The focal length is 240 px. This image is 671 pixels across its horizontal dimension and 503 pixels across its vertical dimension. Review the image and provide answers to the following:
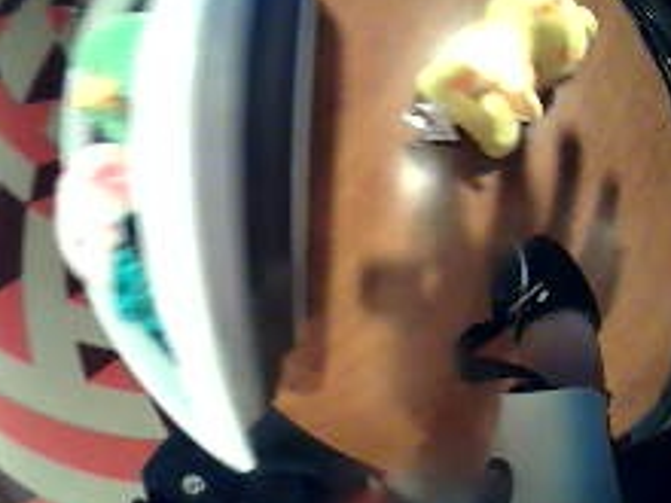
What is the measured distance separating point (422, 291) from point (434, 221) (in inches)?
1.98

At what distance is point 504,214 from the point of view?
0.398 feet

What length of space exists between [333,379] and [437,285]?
14.7 centimetres

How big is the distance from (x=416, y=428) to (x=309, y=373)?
125 mm

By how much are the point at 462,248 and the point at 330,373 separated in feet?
0.569

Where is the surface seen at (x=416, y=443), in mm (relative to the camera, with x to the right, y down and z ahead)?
(86, 207, 203)

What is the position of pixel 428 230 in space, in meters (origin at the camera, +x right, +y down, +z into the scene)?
(0.060, -0.013, 0.146)

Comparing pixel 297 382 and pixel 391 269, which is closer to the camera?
pixel 391 269

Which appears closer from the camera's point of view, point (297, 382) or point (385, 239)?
point (385, 239)

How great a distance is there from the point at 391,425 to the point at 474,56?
31.8 cm

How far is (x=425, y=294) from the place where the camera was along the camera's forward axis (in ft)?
0.523

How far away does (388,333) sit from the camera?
0.181m

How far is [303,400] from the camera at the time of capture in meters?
0.263

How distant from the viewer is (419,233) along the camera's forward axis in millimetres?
149

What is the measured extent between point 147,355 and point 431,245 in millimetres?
284

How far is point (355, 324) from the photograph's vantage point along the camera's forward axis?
0.634ft

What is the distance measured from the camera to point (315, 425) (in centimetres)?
26.9

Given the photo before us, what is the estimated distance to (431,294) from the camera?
0.157m

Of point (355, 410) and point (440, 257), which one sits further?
point (355, 410)

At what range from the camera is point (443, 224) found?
0.141 metres

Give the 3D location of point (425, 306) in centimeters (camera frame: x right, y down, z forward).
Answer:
(6.4, 4.0, 16.2)
